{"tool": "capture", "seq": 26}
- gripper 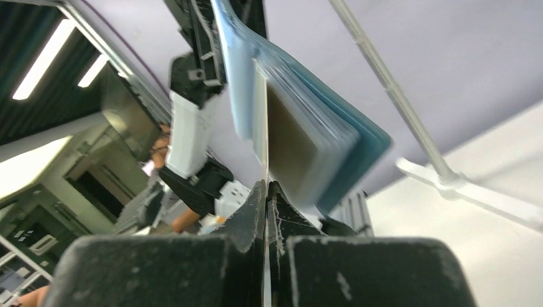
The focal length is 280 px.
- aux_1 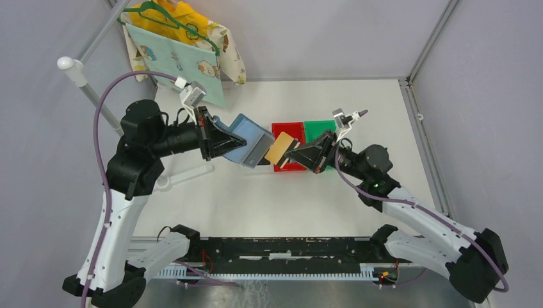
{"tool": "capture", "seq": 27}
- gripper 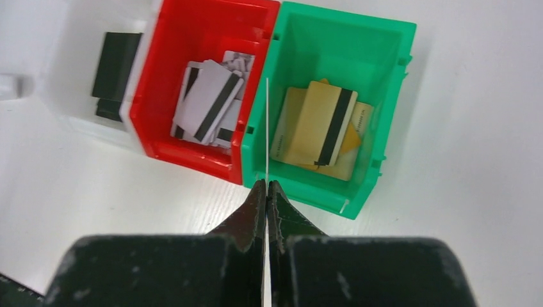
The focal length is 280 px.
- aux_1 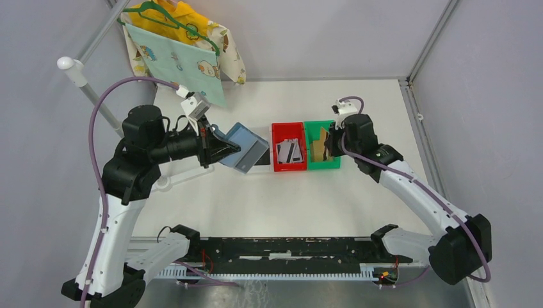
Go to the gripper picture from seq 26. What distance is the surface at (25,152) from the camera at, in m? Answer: approximately 3.63 m
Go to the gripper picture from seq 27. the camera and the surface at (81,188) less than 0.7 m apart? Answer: yes
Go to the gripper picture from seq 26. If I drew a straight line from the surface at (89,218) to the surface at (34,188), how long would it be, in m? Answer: approximately 0.94 m
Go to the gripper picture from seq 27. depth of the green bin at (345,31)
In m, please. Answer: approximately 0.26 m
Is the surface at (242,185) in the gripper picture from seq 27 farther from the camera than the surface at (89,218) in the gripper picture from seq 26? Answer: no
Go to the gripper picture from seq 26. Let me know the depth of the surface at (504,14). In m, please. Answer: approximately 0.57 m
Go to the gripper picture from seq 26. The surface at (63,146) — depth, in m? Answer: approximately 4.42 m
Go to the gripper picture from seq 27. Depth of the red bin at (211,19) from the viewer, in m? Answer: approximately 0.30 m
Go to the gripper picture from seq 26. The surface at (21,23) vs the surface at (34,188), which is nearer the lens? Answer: the surface at (21,23)
